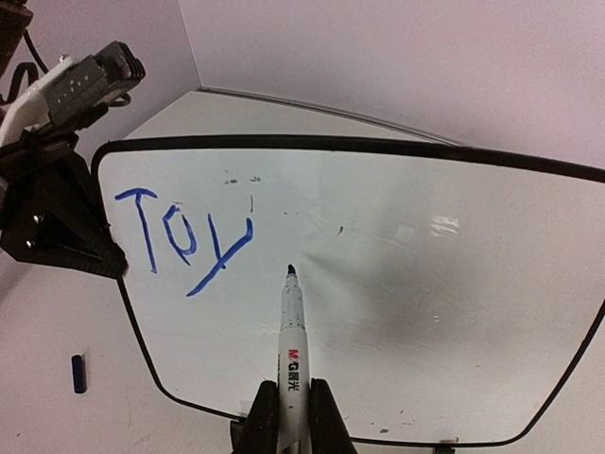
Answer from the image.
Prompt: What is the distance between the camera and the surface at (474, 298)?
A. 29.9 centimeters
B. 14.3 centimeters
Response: B.

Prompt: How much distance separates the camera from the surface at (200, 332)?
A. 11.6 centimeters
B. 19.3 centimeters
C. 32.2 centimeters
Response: B.

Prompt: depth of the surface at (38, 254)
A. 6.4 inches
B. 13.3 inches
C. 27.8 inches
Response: A.

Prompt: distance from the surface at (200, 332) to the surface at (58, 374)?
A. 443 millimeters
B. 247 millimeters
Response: B.

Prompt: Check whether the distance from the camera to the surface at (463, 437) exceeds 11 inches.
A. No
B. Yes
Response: A.

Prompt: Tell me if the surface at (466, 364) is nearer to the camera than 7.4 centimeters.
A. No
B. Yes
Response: A.

